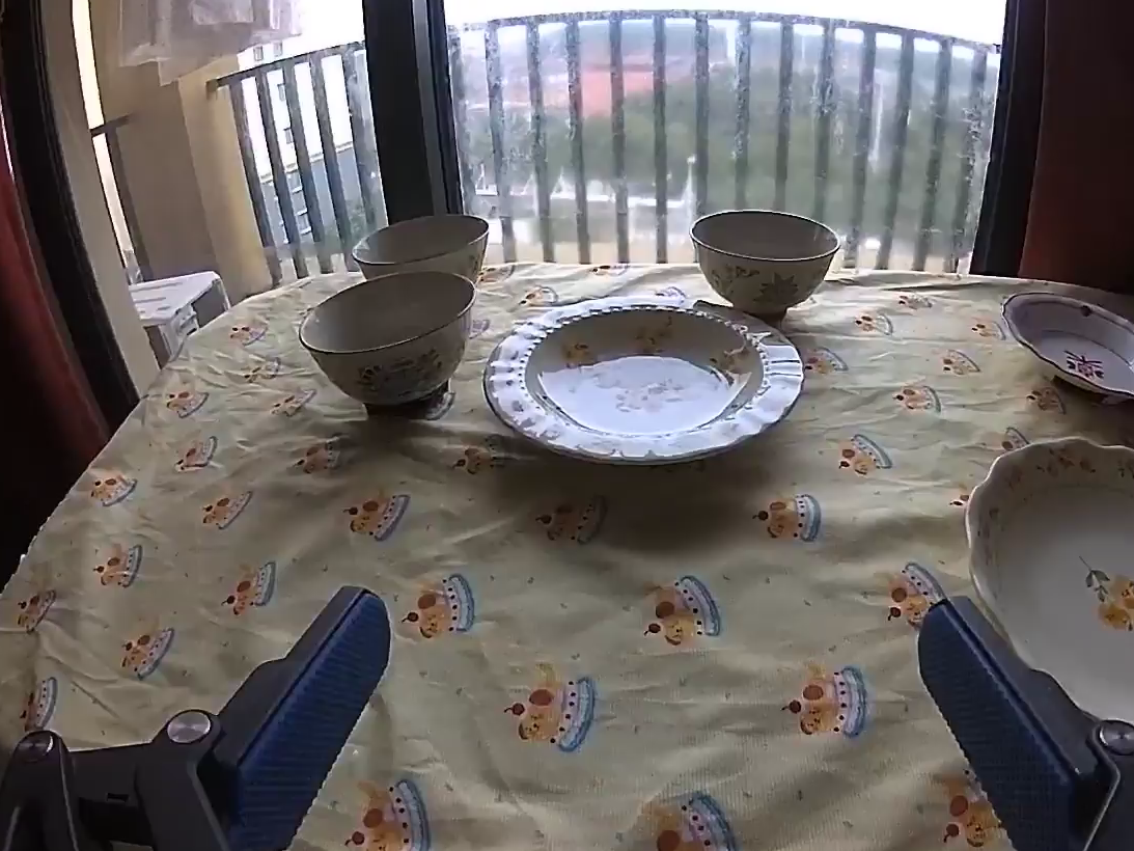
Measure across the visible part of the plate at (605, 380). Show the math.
Actual size ≈ 20.3 cm
Edge pixels: (483, 380), (802, 380)
Apparent size = 802 - 483 = 319 px
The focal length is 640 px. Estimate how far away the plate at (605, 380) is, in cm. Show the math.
Distance from the camera = focal length * actual size / apparent size = 640 * 20.3 / 319 = 40.7 cm
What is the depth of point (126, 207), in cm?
186.6
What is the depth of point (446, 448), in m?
0.390
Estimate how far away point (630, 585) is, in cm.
30.6
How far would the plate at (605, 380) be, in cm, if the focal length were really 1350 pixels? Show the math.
Distance from the camera = focal length * actual size / apparent size = 1350 * 20.3 / 319 = 85.9 cm
